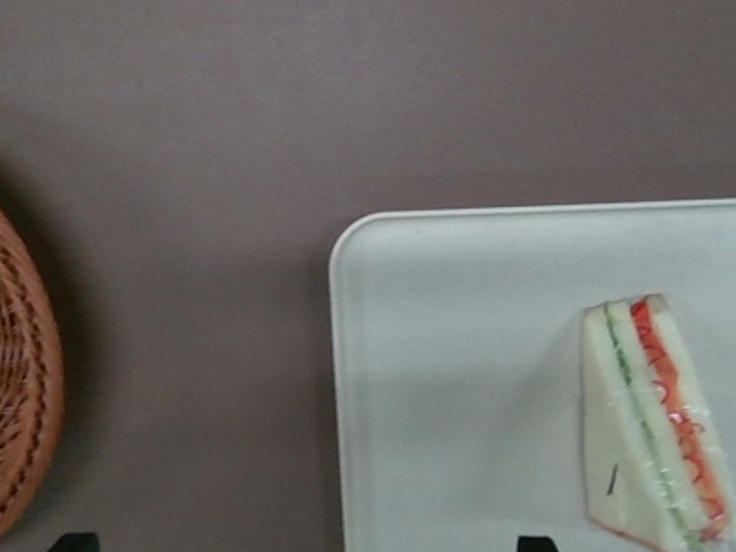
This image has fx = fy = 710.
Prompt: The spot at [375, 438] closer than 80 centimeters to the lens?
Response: Yes.

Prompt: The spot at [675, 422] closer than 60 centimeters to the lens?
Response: Yes.

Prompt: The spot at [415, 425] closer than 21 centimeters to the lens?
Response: No.

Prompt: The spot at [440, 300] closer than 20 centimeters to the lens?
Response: No.

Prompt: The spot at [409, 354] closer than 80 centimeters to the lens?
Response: Yes.

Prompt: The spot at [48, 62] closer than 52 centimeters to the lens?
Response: Yes.

